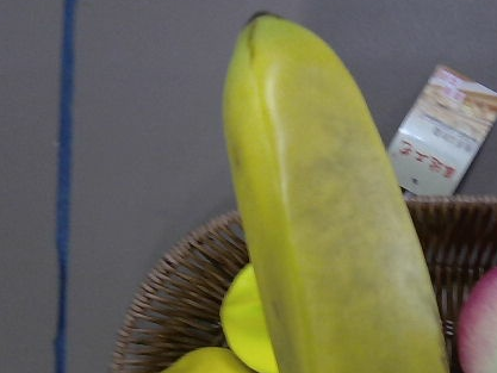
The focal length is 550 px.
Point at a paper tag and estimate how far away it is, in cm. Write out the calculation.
Position in the image: (435, 144)
Opposite edges: (409, 191), (472, 80)
Size in the image = √((472 - 409)² + (191 - 80)²) = 128 px
Actual size ≈ 7.2 cm
Distance = focal length · actual size / size in the image = 550 · 7.2 / 128 = 30.9 cm
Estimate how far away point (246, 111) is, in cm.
12.8
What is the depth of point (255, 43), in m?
0.13
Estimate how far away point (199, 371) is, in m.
0.28
